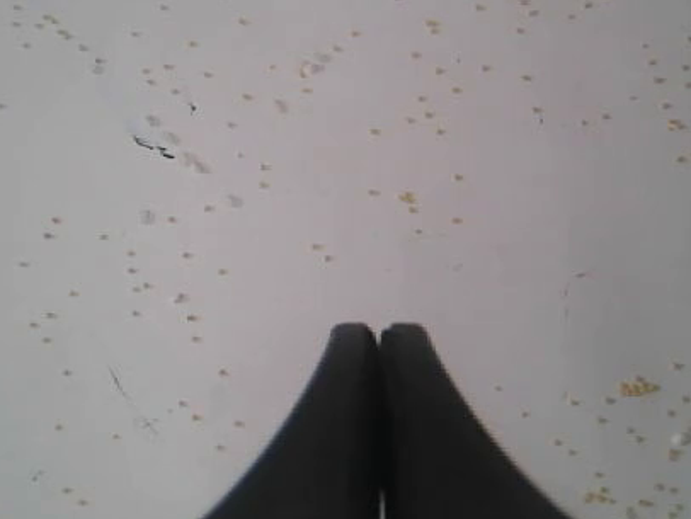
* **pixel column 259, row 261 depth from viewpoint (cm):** 25
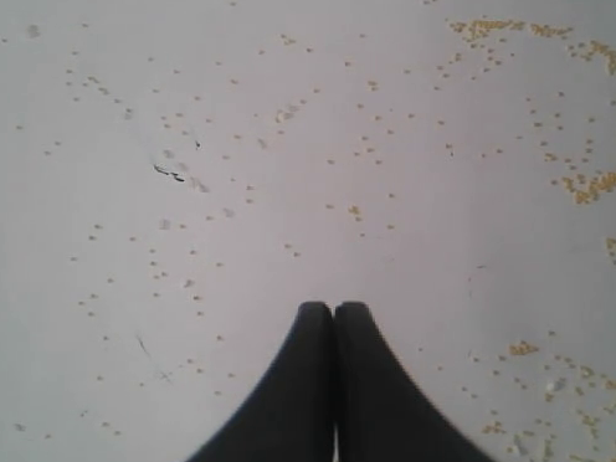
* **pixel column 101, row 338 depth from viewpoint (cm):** 25
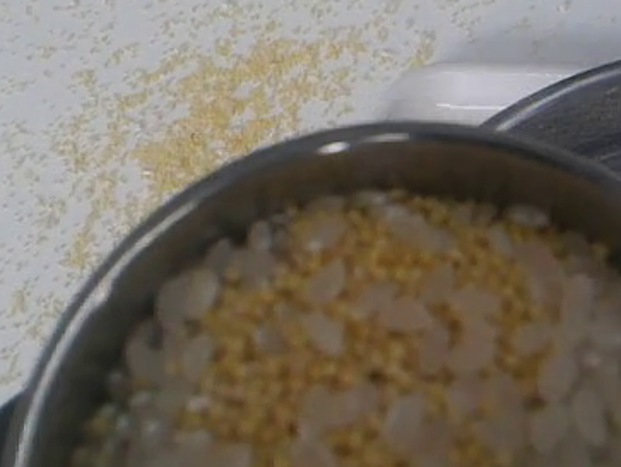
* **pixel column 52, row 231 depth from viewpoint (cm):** 36
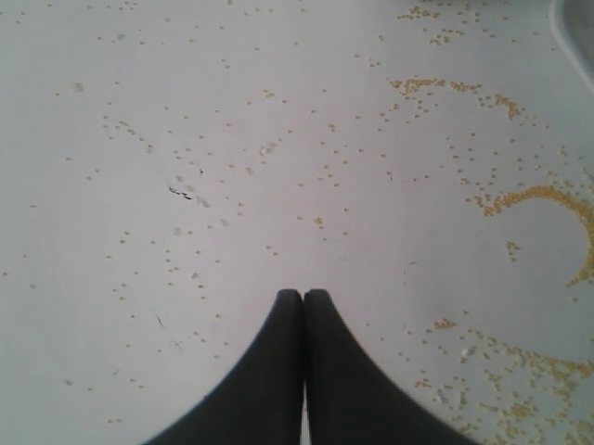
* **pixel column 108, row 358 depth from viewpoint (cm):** 25
